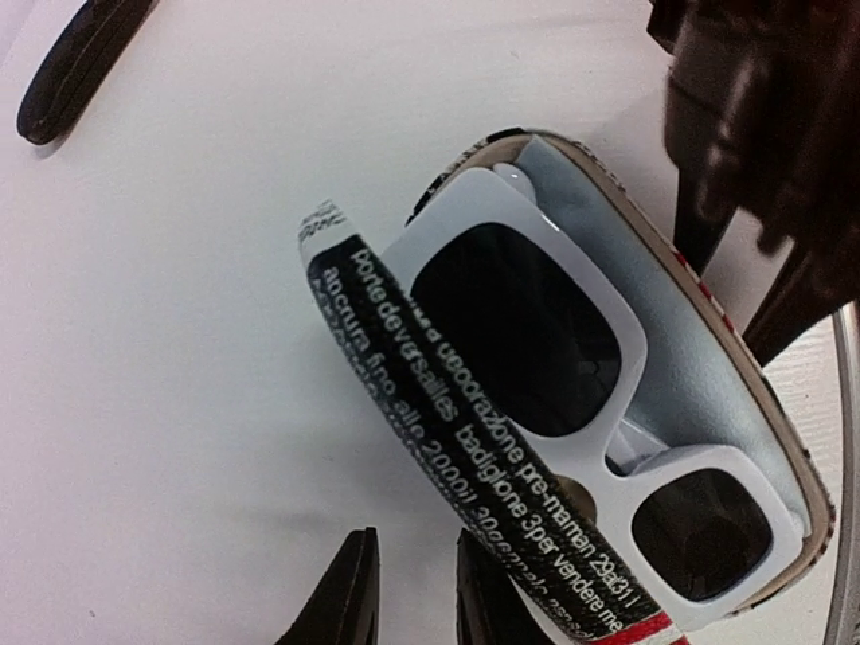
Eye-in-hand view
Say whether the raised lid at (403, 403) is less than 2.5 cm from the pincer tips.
No
